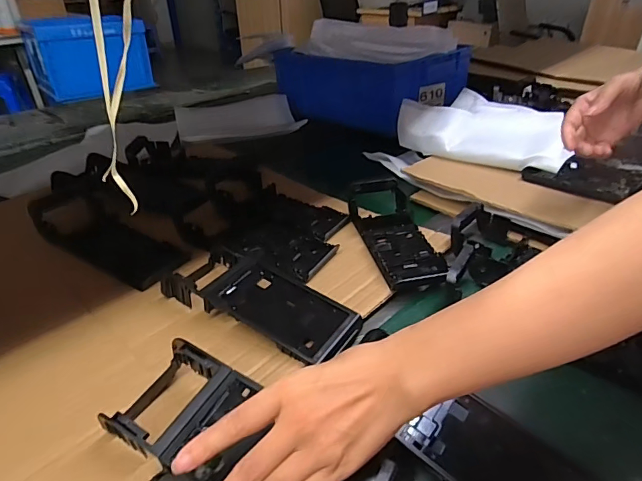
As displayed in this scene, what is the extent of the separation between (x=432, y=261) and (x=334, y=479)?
31.1cm

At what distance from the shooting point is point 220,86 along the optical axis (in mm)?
1395

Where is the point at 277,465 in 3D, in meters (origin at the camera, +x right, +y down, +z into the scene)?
(-0.025, 0.130, 0.254)

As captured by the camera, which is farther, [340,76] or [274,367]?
[340,76]

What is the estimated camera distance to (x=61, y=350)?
427mm

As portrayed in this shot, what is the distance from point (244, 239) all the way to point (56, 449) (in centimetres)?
29.5

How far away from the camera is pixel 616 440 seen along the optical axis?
0.352 metres

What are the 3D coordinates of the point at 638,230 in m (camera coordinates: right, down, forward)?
(0.162, -0.005, 0.222)

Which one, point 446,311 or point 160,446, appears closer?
point 446,311

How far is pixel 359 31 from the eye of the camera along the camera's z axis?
40.46 inches

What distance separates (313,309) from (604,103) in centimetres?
39.7

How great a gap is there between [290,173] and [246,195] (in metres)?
0.248

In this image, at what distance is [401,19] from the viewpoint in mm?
1742

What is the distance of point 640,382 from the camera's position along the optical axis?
1.281 feet

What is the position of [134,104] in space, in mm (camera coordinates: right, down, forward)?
(-507, -371, 1191)

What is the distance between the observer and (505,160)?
68.4cm

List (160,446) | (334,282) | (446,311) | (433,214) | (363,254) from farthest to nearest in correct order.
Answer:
(433,214) > (363,254) > (334,282) > (160,446) > (446,311)

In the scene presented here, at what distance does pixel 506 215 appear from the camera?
0.570m

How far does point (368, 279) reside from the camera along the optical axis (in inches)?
19.76

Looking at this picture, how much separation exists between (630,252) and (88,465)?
0.384 metres

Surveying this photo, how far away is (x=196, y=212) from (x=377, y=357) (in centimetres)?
40.7

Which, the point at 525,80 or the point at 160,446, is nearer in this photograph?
the point at 160,446

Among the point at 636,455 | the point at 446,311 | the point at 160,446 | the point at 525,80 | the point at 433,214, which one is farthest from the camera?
the point at 525,80
